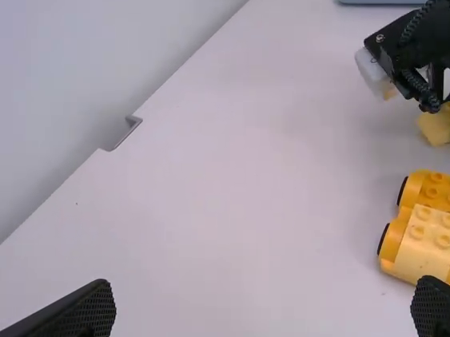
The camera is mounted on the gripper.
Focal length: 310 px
From the wrist camera's view, which side of the pale yellow block at (427, 251) faces away from the gripper: left or right?
[A] left
[B] right
=> [B]
Suppose the small yellow plastic block at (436, 126) gets nudged to the left in the picture; would it end up more centred?
[A] no
[B] yes
=> [B]
Rotate this image 180 degrees: would the small yellow plastic block at (436, 126) then appear lower than the pale yellow block at (427, 251)?
[A] no
[B] yes
=> [B]
If the gripper sweeps from the far left of the camera view to the far right, does it pass the small yellow plastic block at (436, 126) before or after passing its current position?
[A] before
[B] after
=> [B]
